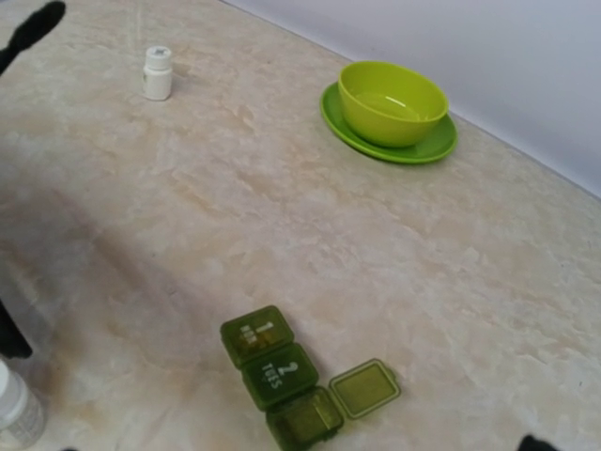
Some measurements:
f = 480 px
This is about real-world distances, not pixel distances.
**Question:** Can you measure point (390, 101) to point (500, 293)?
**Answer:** 244 millimeters

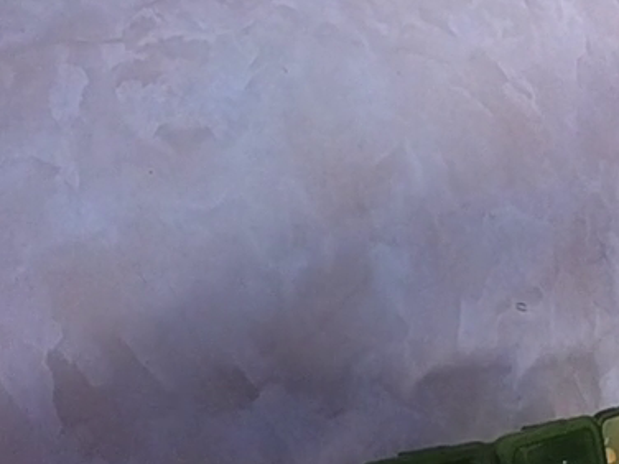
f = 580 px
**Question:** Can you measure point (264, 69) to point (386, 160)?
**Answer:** 36 millimeters

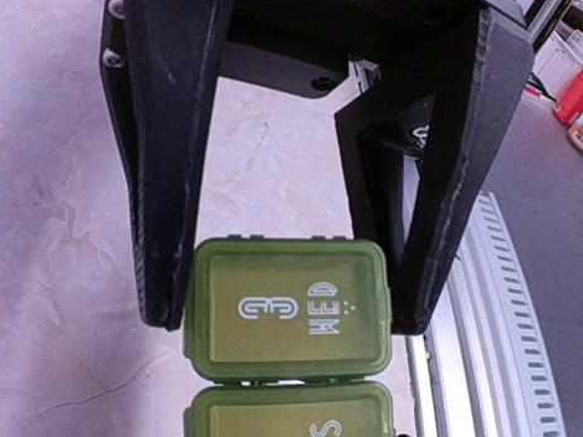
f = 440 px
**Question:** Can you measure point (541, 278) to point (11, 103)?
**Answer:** 461 millimeters

